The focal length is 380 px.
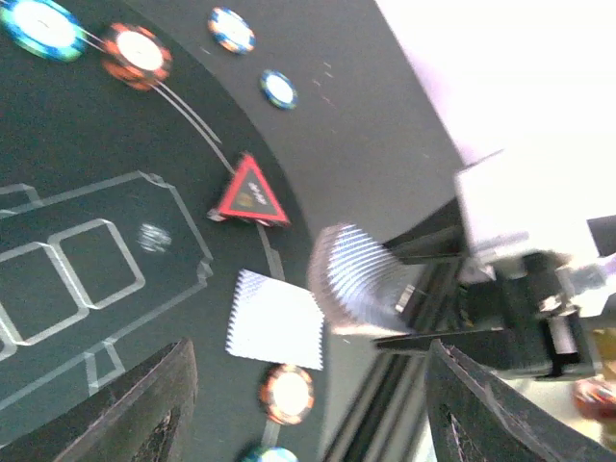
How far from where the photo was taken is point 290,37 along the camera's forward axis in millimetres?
407

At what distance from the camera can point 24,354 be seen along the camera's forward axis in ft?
0.614

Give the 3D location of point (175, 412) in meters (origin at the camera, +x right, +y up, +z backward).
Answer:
(-0.032, -0.043, -0.090)

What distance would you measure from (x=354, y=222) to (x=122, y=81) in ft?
0.794

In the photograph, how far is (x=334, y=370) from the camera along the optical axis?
32.3 cm

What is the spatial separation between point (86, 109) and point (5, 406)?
17.3cm

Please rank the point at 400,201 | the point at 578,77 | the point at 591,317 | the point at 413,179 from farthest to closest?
the point at 578,77 > the point at 413,179 > the point at 400,201 > the point at 591,317

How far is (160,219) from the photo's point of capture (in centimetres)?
25.3

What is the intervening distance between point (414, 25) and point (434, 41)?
0.043m

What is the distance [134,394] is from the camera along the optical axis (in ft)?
0.227

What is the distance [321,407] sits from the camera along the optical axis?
0.301 metres

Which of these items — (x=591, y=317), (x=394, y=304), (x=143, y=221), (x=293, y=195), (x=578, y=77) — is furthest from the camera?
(x=578, y=77)

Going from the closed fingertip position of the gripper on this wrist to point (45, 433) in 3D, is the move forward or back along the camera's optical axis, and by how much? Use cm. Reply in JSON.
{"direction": "back", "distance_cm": 4.0}

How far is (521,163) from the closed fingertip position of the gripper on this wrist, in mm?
105

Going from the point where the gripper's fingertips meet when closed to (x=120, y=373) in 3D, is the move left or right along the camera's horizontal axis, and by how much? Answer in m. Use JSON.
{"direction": "left", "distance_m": 0.108}

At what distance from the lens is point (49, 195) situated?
8.39 inches

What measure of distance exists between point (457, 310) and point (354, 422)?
0.220 meters

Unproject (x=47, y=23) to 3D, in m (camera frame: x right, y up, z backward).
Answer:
(-0.163, 0.131, -0.233)

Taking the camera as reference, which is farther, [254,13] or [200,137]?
[254,13]

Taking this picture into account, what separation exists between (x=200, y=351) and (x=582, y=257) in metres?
0.216

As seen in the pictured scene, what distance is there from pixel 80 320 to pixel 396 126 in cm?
43.5

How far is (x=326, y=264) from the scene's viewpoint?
18.8 centimetres

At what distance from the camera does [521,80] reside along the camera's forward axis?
579mm

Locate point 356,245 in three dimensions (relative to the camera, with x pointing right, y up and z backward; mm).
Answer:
(25, -7, -201)

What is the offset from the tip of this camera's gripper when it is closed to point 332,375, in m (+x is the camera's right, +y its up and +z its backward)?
(0.019, -0.087, -0.223)

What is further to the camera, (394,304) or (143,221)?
(143,221)

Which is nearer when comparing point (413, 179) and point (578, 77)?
point (413, 179)
